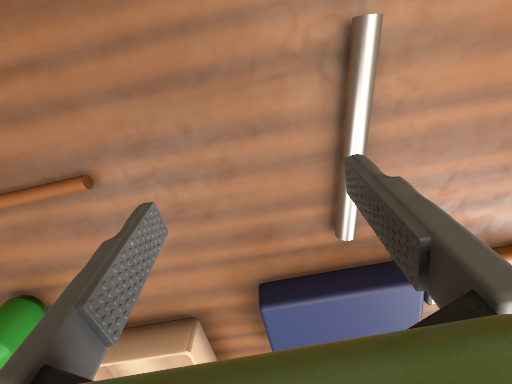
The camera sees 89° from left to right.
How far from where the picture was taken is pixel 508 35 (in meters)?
0.26

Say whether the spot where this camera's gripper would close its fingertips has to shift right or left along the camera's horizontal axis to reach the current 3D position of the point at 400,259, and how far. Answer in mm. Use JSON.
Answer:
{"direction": "right", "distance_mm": 54}

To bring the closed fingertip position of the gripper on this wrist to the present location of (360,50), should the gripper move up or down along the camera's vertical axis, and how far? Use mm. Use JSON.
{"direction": "up", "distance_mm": 132}

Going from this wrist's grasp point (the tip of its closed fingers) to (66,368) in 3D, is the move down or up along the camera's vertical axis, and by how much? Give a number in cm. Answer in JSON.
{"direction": "down", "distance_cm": 4.9}

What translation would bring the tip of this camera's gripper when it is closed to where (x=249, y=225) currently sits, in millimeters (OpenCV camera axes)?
(-6, 42, 204)

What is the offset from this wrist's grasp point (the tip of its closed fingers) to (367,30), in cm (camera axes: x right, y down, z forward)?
(10.1, -14.5, 8.5)

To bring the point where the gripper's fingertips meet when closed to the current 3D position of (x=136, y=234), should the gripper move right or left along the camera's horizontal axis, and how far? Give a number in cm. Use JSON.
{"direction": "left", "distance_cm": 5.3}

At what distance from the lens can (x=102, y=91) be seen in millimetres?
275

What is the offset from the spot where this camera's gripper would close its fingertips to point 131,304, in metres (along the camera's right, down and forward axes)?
(-0.048, 0.043, -0.038)

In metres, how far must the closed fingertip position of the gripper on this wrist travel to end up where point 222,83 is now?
0.17

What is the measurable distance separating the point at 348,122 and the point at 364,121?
0.01 metres

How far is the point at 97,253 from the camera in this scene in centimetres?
11.0

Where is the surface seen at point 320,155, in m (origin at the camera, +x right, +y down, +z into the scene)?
(0.076, -0.043, 0.308)

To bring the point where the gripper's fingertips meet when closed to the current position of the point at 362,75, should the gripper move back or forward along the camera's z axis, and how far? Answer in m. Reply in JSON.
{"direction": "forward", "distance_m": 0.101}

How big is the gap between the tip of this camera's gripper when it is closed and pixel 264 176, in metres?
0.17

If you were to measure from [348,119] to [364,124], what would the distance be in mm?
17

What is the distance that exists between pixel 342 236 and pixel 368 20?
0.754 ft

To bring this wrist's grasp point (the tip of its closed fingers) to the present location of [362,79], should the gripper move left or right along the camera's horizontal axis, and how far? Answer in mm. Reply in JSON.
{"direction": "right", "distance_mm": 104}

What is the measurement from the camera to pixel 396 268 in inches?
14.15

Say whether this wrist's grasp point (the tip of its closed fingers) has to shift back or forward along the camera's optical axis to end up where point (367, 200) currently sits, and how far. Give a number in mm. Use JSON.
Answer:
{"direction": "back", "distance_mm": 36}
